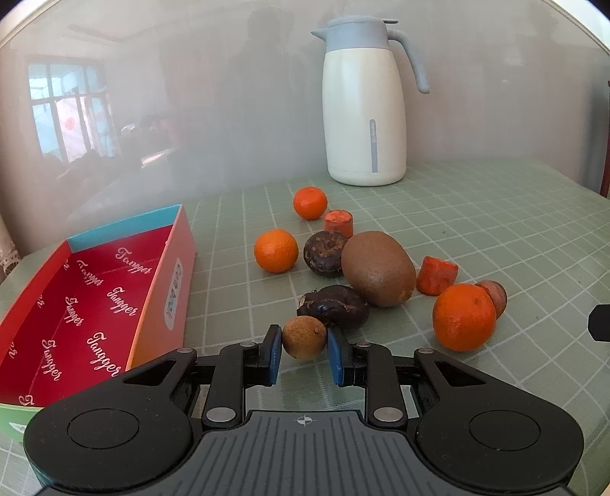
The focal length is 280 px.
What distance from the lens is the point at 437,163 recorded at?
0.48 metres

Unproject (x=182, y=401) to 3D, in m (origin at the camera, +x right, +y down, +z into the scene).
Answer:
(-0.036, 0.041, 0.072)

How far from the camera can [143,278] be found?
10.63 inches

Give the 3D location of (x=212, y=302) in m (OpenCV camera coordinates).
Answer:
(-0.078, 0.033, 0.232)

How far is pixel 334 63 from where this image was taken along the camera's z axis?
1.084 ft

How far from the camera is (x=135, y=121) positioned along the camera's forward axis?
39.6 centimetres

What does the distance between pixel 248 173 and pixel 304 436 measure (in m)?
0.49

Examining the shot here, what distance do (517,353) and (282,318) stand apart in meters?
0.17

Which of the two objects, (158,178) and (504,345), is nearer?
(504,345)

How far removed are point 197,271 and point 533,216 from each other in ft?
1.41

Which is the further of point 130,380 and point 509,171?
point 509,171

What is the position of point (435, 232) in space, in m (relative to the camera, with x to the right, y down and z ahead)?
(0.141, -0.033, 0.283)

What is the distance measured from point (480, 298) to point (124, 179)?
22.12 inches

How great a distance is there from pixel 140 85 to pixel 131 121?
0.07 meters

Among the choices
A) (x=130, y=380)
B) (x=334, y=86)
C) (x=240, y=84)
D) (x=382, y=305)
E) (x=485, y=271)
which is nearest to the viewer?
(x=130, y=380)

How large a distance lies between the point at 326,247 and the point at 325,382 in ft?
0.38

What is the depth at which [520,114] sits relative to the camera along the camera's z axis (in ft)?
1.61

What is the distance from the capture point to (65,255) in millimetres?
248

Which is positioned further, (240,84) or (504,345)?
(240,84)

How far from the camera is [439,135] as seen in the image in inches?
19.70

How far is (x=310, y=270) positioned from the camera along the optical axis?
0.25 metres

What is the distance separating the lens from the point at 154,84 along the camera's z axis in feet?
1.21

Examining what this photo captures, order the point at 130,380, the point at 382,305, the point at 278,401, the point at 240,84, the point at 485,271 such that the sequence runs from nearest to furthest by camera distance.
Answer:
1. the point at 130,380
2. the point at 278,401
3. the point at 382,305
4. the point at 485,271
5. the point at 240,84
